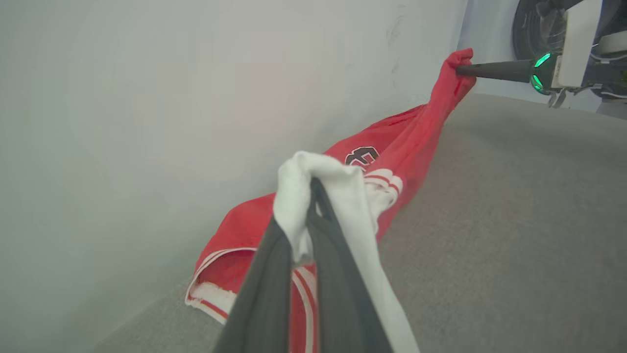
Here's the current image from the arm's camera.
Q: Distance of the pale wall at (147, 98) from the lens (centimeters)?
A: 26.6 centimeters.
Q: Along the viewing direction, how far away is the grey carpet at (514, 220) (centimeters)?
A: 20.8 centimeters.
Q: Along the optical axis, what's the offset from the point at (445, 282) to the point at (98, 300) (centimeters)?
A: 10.6 centimeters.
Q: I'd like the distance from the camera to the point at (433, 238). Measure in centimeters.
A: 20.6 centimeters.
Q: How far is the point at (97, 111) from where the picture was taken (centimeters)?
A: 23.8 centimeters.
